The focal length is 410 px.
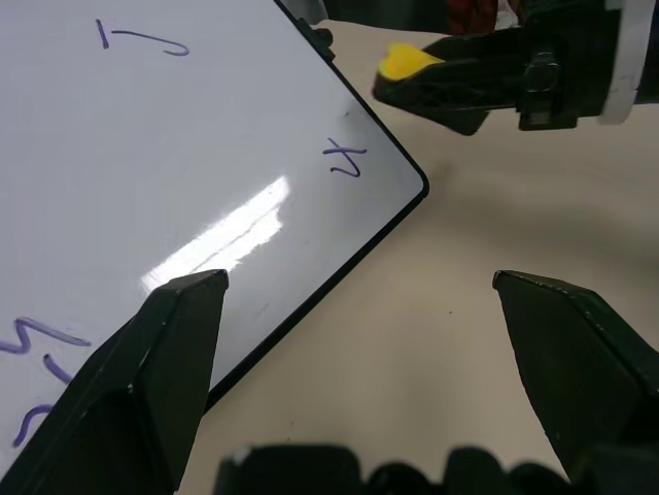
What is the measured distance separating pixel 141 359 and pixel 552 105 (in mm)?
191

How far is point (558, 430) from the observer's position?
7.6 centimetres

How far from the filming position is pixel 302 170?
0.708 feet

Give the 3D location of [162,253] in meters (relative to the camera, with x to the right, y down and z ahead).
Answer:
(-0.066, 0.001, 0.162)

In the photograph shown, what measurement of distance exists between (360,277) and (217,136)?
0.102 meters

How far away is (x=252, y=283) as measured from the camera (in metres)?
0.177

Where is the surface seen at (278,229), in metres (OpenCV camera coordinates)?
(-0.024, -0.010, 0.195)

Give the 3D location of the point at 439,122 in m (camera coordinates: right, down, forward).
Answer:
(0.063, -0.074, 0.231)

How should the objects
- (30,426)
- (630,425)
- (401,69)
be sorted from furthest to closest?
(401,69) > (30,426) > (630,425)

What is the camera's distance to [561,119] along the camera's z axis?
0.609ft

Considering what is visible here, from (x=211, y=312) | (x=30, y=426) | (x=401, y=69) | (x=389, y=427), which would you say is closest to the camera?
(x=211, y=312)

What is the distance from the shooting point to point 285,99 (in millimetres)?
231

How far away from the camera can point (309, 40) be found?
0.261 metres

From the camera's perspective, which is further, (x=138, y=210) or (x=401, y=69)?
(x=401, y=69)

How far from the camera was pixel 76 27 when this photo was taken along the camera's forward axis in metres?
0.184

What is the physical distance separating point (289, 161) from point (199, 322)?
0.145m

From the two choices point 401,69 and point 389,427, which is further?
point 401,69

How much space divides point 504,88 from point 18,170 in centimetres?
20.3

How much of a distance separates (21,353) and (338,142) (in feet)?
0.582

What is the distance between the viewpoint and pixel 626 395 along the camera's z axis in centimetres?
6.1

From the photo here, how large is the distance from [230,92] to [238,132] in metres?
0.026

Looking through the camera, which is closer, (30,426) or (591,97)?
(30,426)

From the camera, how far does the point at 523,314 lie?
9.2 cm
